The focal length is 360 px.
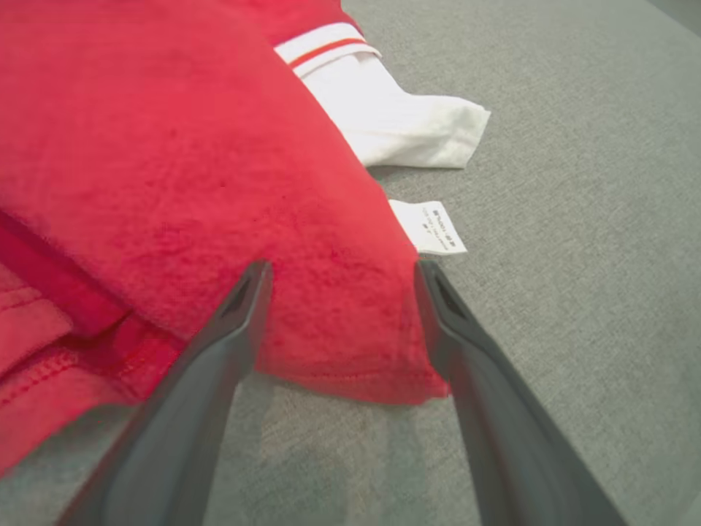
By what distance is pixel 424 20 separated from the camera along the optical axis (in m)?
0.26

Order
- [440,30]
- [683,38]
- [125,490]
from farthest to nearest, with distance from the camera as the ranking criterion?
[683,38]
[440,30]
[125,490]

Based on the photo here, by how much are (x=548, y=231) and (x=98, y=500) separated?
0.20 m

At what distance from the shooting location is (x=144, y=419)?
0.06 m

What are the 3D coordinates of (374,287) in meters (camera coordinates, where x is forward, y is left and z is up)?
(0.111, -0.007, -0.008)

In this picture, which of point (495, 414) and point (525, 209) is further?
point (525, 209)

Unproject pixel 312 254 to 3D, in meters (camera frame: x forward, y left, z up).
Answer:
(0.108, 0.012, 0.003)

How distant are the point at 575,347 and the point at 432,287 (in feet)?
0.38

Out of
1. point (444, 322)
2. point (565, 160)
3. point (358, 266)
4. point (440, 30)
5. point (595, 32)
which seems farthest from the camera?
point (595, 32)

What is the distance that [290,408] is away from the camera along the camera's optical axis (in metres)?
0.13

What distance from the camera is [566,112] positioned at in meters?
0.24

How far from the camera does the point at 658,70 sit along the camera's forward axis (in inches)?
11.81

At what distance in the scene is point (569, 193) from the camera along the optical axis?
20.6 centimetres

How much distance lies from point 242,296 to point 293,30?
0.15 metres

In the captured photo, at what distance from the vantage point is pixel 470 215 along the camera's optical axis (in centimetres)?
18.2

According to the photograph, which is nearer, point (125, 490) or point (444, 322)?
point (125, 490)

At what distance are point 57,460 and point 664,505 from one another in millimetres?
248

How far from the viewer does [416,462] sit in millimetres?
135

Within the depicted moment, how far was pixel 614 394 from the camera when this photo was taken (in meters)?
0.17

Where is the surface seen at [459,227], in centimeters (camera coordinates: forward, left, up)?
(17.8, -5.4, 1.8)

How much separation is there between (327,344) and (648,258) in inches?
7.78

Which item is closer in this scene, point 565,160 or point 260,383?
point 260,383

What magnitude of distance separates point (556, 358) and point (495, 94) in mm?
166
